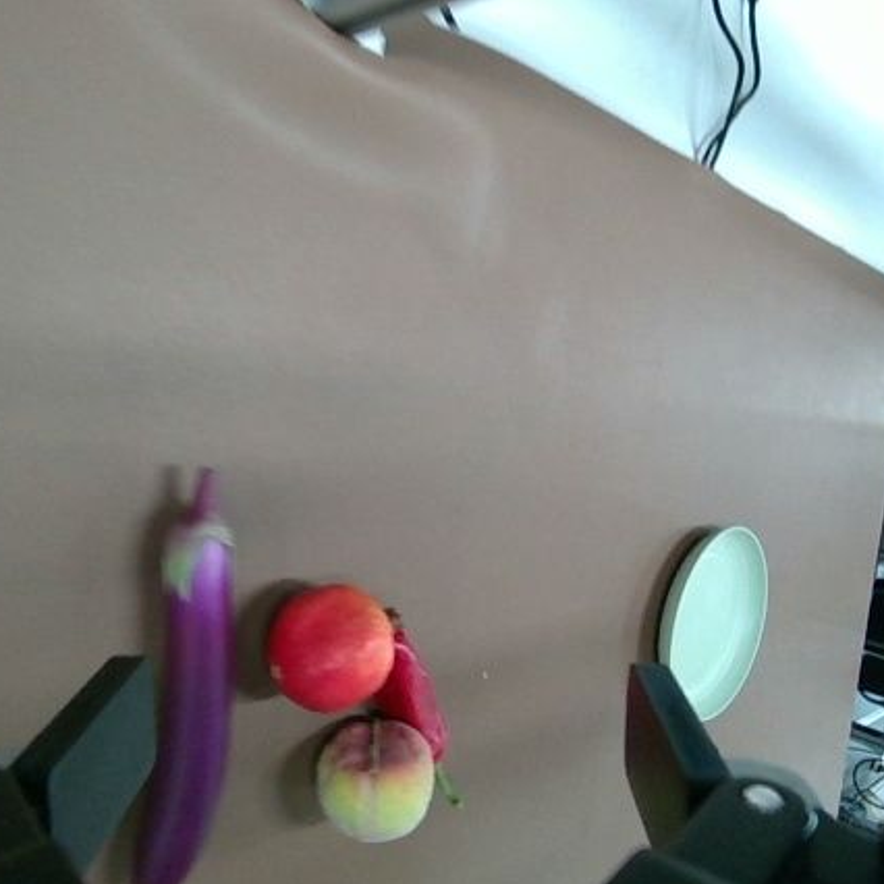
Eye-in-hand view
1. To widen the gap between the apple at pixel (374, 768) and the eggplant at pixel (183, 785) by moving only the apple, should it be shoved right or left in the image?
right
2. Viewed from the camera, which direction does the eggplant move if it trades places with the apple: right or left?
right
